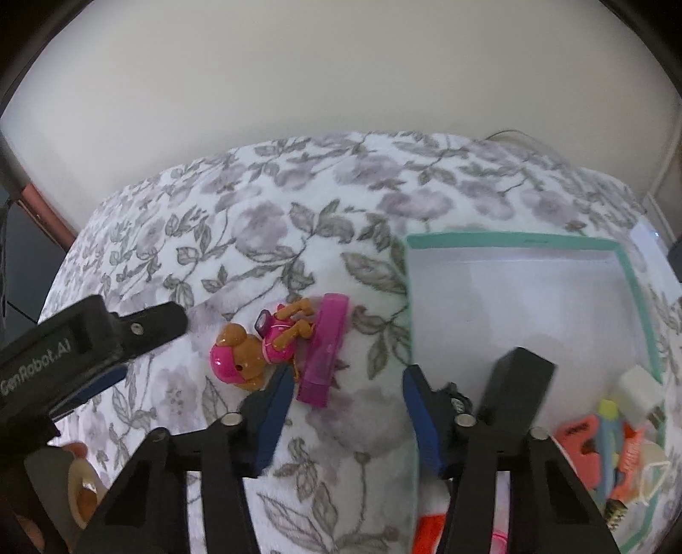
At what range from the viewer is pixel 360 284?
0.201 metres

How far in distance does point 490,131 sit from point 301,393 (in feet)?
1.339

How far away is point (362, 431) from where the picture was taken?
0.152 metres

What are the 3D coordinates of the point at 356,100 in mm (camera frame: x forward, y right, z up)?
(293, 16, 283)

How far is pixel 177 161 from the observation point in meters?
0.413

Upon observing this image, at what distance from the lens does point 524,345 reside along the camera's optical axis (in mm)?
153

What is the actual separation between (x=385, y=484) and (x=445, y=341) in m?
0.102

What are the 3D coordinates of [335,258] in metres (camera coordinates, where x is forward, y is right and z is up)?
(0.216, -0.008, 0.035)

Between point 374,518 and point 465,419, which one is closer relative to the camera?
point 465,419

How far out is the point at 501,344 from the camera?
15.8cm

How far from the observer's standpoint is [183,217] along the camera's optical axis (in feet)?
0.975

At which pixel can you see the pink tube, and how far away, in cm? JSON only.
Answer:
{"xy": [323, 349], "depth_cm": 17.3}

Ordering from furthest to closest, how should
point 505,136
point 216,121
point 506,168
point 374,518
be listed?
point 216,121 → point 505,136 → point 506,168 → point 374,518

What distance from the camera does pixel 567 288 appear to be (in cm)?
16.3

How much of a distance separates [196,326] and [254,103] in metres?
0.351

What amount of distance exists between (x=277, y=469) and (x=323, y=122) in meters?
0.425

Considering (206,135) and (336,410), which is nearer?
(336,410)

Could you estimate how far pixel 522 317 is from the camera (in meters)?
0.162
